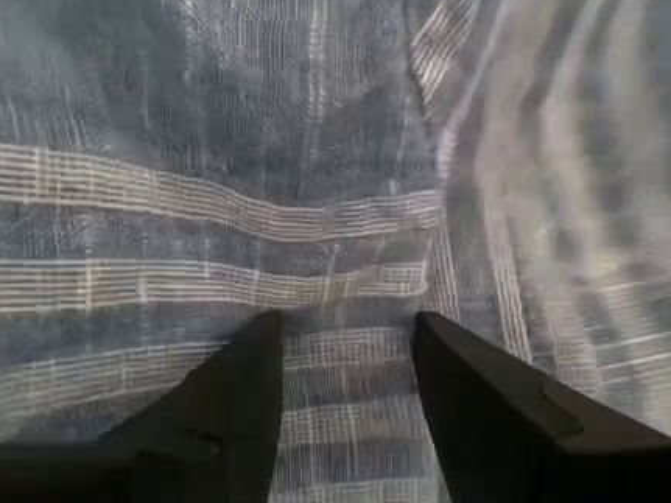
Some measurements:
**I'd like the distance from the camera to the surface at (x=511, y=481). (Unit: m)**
0.074 m

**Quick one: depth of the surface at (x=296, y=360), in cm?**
10.8 cm

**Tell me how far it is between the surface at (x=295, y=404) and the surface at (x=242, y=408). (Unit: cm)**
4.4 cm

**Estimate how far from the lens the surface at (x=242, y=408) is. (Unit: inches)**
2.5 in

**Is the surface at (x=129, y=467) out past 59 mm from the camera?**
No

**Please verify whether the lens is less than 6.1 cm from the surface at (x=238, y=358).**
No

